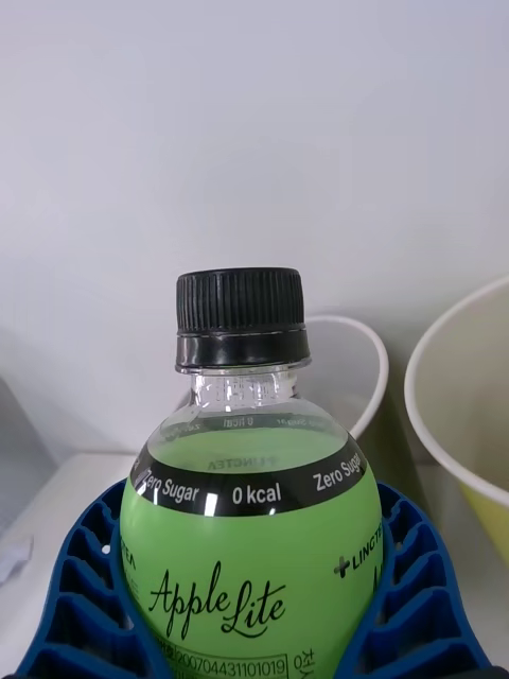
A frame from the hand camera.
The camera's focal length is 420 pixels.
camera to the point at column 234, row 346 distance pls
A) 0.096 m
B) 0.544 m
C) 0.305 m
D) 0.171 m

A

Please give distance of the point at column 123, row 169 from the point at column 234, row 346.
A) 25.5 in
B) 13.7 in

B

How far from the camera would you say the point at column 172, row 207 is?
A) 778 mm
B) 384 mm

B

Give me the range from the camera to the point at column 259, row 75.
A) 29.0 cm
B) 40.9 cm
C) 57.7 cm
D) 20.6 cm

A

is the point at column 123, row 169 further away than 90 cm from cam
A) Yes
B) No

B

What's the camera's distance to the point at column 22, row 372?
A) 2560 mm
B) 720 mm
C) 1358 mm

B

